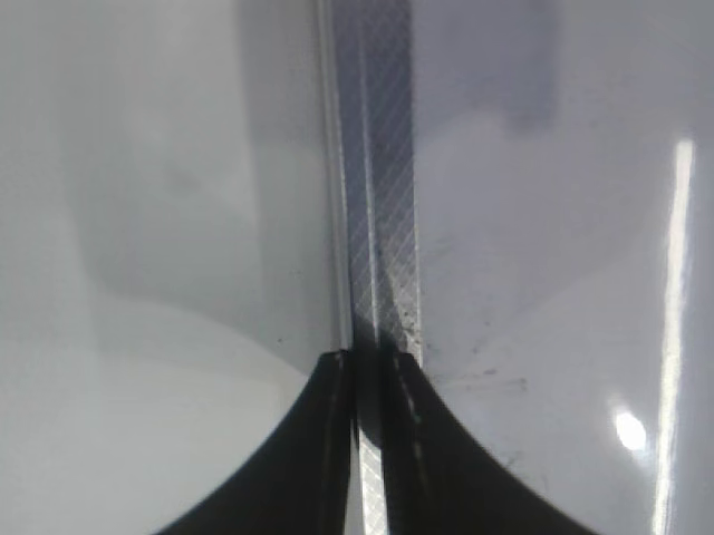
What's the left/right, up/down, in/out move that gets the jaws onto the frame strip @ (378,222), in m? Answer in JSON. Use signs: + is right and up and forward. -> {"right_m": 0.003, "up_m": 0.033, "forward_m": 0.019}
